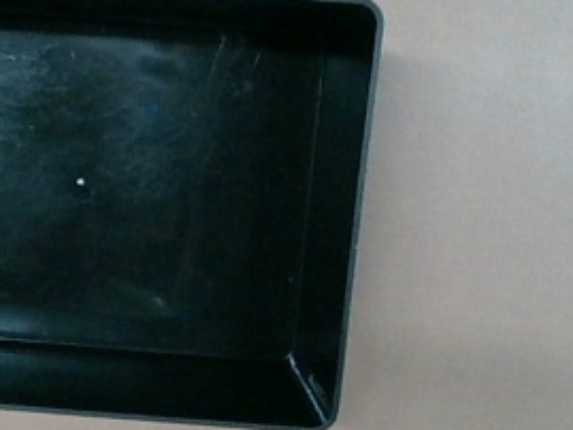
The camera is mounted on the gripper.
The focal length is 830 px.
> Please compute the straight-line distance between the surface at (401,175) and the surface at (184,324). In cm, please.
17.6 centimeters.
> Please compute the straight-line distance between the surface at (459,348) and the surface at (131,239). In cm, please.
23.5 centimeters.
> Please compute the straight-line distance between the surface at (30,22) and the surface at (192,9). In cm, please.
11.2 centimeters.
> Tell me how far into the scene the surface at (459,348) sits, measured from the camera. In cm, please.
58.7 centimeters.
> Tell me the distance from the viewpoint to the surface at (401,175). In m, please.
0.566 meters.
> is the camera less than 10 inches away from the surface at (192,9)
Nope.
